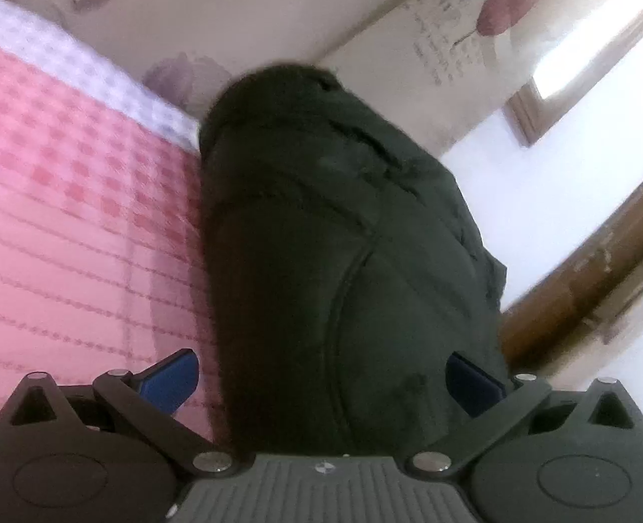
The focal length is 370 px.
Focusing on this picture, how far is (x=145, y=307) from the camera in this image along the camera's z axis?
0.612 feet

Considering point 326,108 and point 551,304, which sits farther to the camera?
point 551,304

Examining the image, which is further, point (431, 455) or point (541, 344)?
point (541, 344)

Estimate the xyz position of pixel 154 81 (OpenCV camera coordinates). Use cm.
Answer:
(-18.0, -19.3, 34.2)

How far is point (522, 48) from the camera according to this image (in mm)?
400

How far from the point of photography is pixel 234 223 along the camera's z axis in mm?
217

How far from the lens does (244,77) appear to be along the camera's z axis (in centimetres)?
31.1

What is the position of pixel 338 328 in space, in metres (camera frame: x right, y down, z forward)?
(0.007, 0.029, 0.165)

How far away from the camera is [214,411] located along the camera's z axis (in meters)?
0.179

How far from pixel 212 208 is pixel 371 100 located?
263mm

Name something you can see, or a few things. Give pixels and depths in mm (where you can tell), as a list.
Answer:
- pink checked bedspread (53, 211): 167 mm
- dark padded jacket (339, 241): 196 mm
- window (604, 55)

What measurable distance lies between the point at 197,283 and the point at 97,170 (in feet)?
0.347

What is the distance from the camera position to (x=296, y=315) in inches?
6.65

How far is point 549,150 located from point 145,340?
0.698m

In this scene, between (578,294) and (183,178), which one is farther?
(578,294)

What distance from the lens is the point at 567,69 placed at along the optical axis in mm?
463

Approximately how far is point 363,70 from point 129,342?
36.1cm

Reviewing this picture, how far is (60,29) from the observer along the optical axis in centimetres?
25.6
